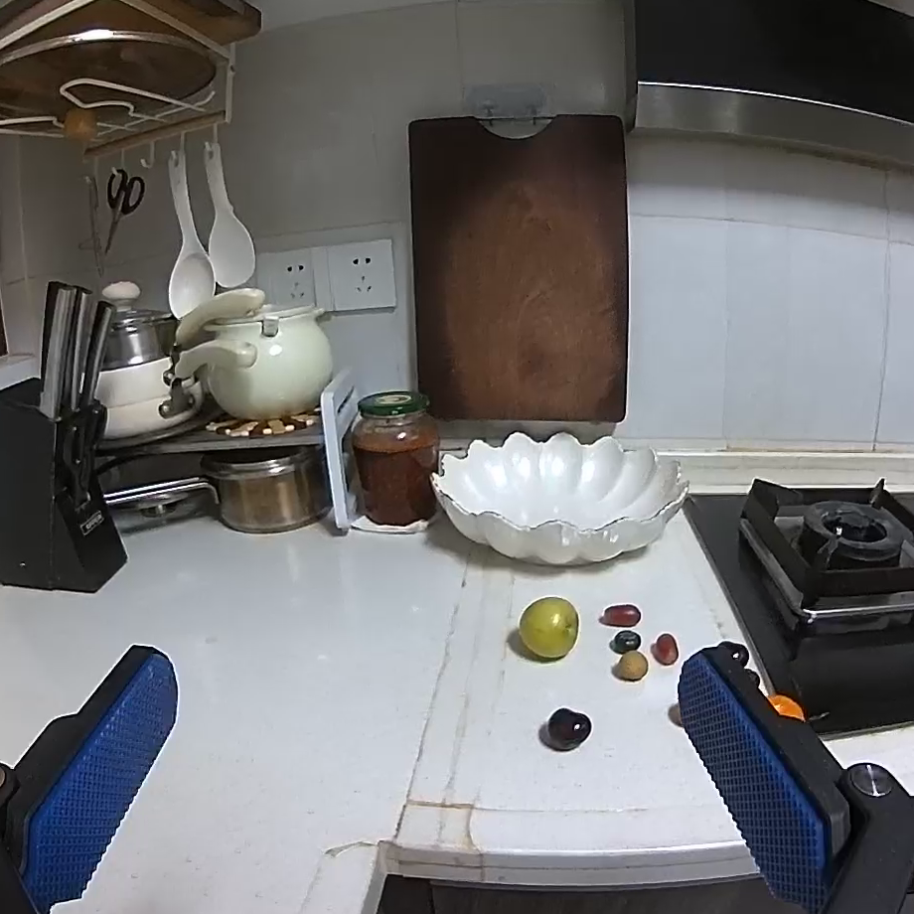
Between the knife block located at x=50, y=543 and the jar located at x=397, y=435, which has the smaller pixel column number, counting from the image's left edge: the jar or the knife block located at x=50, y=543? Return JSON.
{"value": "the knife block"}

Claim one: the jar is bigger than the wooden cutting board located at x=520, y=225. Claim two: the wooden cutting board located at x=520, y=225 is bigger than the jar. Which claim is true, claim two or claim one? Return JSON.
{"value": "claim two"}

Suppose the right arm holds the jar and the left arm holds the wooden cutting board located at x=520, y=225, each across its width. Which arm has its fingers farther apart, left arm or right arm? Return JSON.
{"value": "left arm"}

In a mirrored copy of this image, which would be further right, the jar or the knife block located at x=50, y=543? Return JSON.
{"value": "the knife block"}

